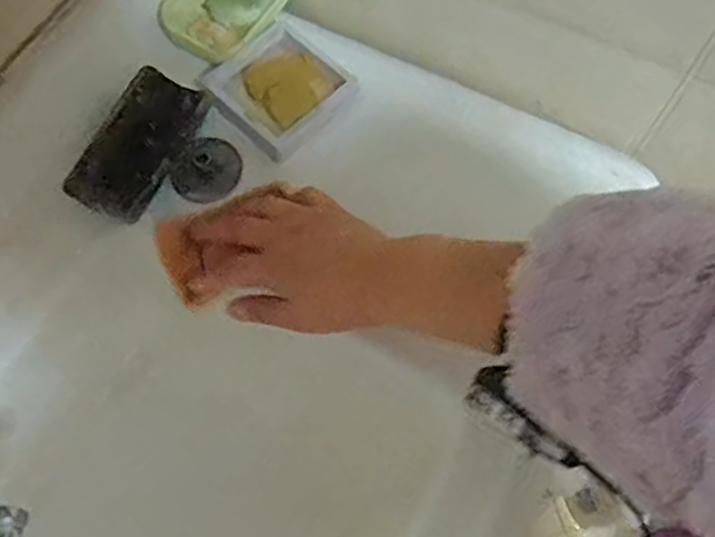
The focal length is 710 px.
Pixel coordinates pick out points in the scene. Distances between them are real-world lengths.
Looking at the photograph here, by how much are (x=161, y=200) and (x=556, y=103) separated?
0.314 m

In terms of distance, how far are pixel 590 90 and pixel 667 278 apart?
0.283 meters

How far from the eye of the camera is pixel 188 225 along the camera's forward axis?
1.629 ft

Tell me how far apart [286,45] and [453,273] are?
0.252 meters

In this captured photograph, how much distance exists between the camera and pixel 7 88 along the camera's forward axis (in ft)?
1.673

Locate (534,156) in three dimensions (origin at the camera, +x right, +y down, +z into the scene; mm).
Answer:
(134, -85, 545)

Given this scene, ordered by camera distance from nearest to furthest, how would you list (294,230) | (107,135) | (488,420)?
(488,420) < (294,230) < (107,135)

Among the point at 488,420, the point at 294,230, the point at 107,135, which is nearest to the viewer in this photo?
the point at 488,420

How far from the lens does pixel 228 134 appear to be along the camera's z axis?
0.538 metres

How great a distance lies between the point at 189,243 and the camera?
497mm

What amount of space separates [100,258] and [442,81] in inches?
11.89

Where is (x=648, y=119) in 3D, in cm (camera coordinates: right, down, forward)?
(21.2, -10.8, 52.5)

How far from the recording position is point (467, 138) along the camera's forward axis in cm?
54.0

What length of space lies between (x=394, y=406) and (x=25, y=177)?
31.7 cm

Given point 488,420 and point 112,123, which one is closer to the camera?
point 488,420

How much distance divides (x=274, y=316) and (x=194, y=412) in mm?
130

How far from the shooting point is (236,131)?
1.763 feet

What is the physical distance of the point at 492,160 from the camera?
0.534m

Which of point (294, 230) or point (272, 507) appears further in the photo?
point (272, 507)

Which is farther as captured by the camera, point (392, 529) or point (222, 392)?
point (222, 392)

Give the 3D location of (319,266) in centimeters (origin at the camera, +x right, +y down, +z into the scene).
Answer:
(-2.5, -0.2, 45.0)

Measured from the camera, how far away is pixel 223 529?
52.5cm

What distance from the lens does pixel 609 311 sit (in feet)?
0.989
